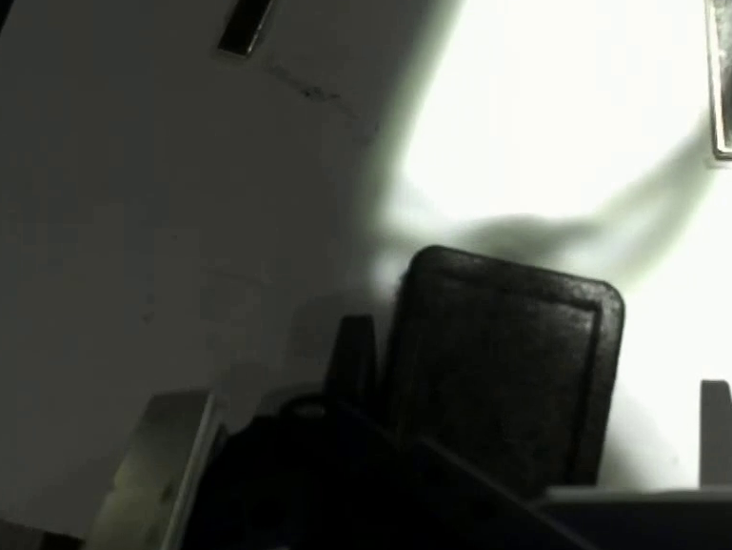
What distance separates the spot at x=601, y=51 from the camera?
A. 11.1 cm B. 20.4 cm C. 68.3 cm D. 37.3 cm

B.

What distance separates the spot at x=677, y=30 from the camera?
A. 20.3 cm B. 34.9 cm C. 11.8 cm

A.

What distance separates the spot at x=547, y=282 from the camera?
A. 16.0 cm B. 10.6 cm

A.

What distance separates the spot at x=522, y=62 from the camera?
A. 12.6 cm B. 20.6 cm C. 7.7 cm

B.

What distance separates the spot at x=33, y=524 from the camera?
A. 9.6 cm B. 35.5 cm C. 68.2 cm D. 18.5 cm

D.

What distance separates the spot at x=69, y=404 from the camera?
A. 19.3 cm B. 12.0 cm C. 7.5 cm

A.

